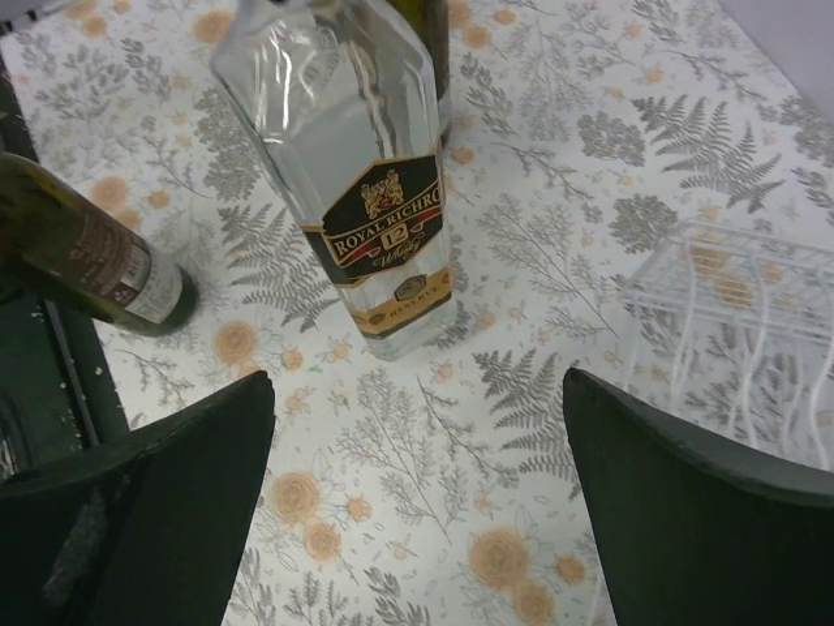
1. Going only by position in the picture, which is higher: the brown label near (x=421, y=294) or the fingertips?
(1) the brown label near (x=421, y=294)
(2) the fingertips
(1)
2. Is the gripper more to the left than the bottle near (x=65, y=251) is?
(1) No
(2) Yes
(1)
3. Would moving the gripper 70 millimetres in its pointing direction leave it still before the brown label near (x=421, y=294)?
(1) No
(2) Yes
(2)
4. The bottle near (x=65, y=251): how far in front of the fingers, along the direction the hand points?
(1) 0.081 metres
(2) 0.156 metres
(2)
